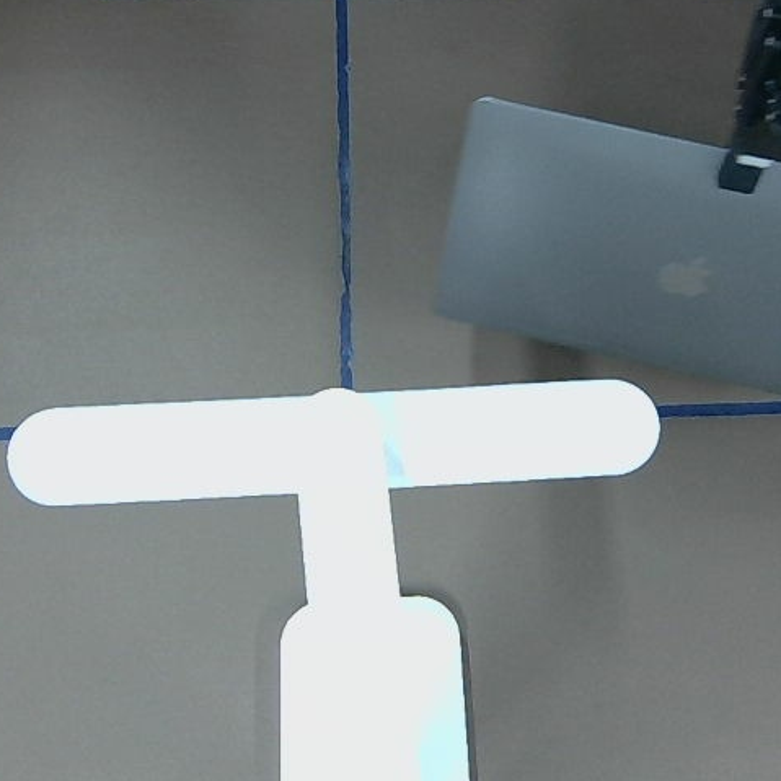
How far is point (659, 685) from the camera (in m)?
0.769
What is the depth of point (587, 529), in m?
0.813
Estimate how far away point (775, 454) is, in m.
0.843
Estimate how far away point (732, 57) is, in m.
0.985
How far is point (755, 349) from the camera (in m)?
0.745
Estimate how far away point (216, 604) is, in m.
0.778
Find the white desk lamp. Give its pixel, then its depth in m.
(374, 755), 0.425 m
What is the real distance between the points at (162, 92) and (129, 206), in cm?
10.9
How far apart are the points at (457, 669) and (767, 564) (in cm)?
23.7
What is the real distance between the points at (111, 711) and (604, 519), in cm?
36.2
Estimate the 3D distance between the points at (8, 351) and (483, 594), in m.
0.396
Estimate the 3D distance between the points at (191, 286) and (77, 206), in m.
0.115
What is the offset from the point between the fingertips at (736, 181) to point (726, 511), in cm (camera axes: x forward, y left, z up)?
17.7, -4.2, -22.3
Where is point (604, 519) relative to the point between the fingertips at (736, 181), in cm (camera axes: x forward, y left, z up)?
17.3, 4.8, -22.8
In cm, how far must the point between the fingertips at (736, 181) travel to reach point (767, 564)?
31.6
